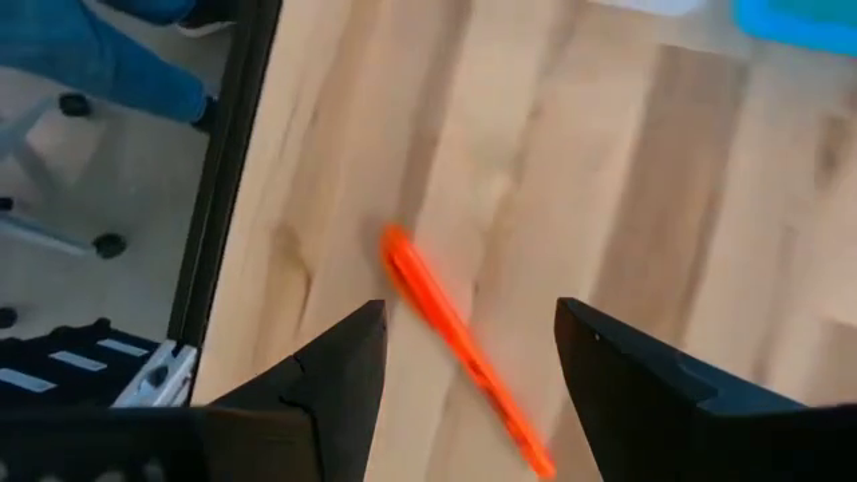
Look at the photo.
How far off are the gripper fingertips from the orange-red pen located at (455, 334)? 9.7 centimetres.
